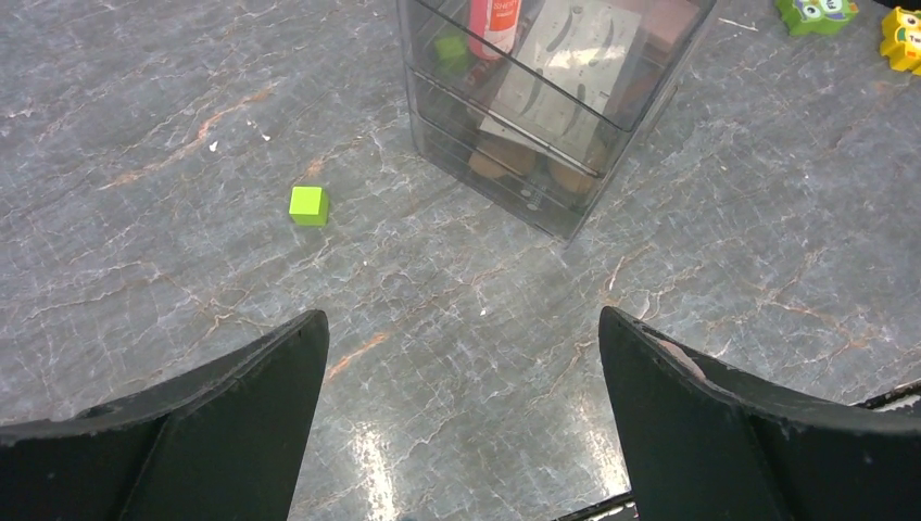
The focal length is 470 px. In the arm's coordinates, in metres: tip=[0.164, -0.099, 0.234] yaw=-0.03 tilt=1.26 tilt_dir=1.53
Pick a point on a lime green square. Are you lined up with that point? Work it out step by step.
Lime green square: pixel (308, 208)
Going straight down, the gripper lands at: (454, 393)
Offset right in the picture ≈ -0.119 m
Offset up in the picture ≈ 0.143 m
Picture right, in the arm's axes = (cos(yaw), sin(yaw)) = (cos(-0.03), sin(-0.03)) = (1.000, -0.030)
Picture up, in the arm's axes = (-sin(yaw), cos(yaw)) = (0.030, 1.000)
Move = offset right * picture right + offset up * picture up = -0.119 * (1.000, -0.030) + 0.143 * (0.030, 1.000) = (-0.115, 0.147) m
Goal = tip + move = (0.164, -0.099) + (-0.115, 0.147) = (0.049, 0.048) m
Distance to move = sqrt((-0.115)^2 + 0.147^2) = 0.187 m
Lined up (within 0.02 m)? 0.187 >= 0.02, so no
